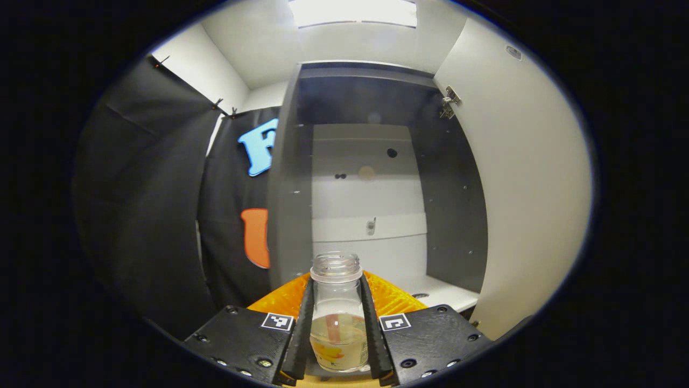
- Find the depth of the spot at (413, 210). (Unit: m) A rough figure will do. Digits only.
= 0.47
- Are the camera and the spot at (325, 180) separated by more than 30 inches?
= No.
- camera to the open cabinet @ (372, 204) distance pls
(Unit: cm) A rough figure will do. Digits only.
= 47
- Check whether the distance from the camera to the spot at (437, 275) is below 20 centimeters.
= No.
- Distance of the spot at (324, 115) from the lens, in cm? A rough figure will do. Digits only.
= 48
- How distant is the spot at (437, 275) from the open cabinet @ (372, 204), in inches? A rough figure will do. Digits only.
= 12
